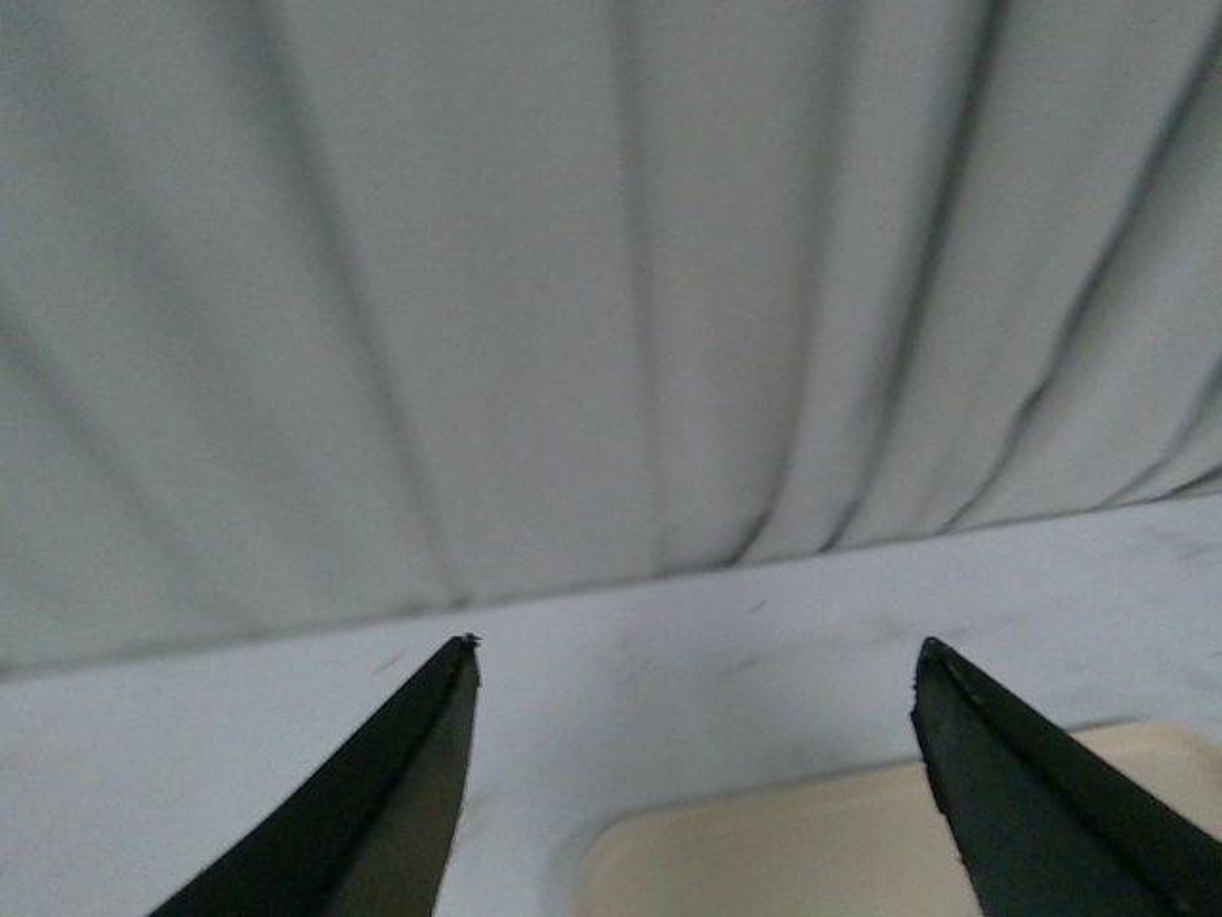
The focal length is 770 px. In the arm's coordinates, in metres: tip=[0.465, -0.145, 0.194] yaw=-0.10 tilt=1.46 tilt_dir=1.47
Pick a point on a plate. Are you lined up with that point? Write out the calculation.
Plate: pixel (764, 841)
Spot straight below the gripper: below the picture
Error right in the picture ≈ 0.051 m
Error up in the picture ≈ 0.109 m
Picture right, in the arm's axes = (cos(yaw), sin(yaw)) = (cos(-0.10), sin(-0.10)) = (0.995, -0.100)
Picture up, in the arm's axes = (-sin(yaw), cos(yaw)) = (0.100, 0.995)
Move = error right * picture right + error up * picture up = 0.051 * (0.995, -0.100) + 0.109 * (0.100, 0.995) = (0.062, 0.103) m
Goal = tip + move = (0.465, -0.145) + (0.062, 0.103) = (0.527, -0.042) m
Distance to move = sqrt(0.062^2 + 0.103^2) = 0.120 m
Lined up (within 0.02 m)? 0.120 >= 0.02, so no
